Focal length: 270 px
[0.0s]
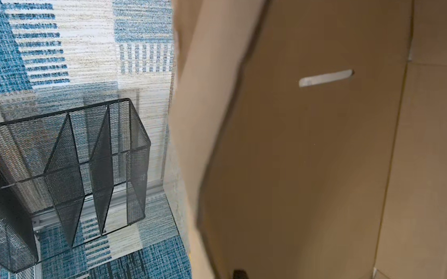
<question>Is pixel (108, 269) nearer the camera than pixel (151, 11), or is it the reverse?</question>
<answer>Pixel (151, 11).</answer>
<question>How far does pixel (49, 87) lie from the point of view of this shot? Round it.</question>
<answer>51 centimeters.</answer>
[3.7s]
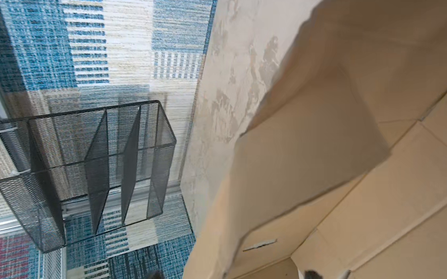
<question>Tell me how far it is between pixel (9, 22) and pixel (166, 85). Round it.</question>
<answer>29 centimeters.</answer>
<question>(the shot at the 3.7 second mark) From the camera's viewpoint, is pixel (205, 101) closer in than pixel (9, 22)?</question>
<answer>No.</answer>
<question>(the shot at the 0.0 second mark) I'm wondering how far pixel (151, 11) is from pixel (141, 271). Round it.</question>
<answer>64 centimeters.</answer>
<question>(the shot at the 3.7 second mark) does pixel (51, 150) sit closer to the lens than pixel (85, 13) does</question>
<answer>No.</answer>
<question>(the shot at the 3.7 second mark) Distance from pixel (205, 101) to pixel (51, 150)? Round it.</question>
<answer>38 centimeters.</answer>
